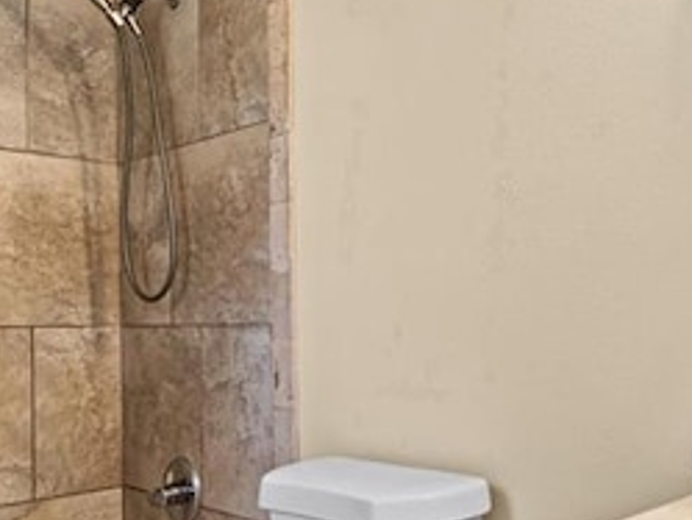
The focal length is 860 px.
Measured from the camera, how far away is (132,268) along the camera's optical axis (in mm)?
2479

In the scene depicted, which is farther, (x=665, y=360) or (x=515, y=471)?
(x=515, y=471)

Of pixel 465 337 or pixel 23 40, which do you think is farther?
pixel 23 40

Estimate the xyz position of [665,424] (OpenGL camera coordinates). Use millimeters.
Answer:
(485, -249, -1228)

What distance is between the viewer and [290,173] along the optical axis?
1985 mm

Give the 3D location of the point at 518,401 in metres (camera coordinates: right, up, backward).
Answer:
(0.30, -0.25, -1.46)

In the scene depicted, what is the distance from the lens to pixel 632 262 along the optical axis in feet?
4.21

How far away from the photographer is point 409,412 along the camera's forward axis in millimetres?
1677

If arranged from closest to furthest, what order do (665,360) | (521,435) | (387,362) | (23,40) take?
(665,360), (521,435), (387,362), (23,40)

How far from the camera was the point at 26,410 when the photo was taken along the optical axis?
94.4 inches

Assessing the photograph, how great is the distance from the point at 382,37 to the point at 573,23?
486mm

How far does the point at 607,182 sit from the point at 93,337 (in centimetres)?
166

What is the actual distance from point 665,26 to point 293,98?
0.95m

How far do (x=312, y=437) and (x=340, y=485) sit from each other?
0.42 m

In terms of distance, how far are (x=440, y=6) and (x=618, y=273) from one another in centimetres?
66

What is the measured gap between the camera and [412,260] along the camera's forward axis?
1680 mm

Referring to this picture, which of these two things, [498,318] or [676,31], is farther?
[498,318]

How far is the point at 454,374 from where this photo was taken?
1585mm

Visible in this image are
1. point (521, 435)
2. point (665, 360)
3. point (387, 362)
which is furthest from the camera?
point (387, 362)

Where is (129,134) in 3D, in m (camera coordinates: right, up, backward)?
(-0.57, 0.34, -2.52)

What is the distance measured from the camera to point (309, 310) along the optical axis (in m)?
1.93

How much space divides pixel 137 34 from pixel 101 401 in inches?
39.4

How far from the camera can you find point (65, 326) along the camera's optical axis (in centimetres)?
248
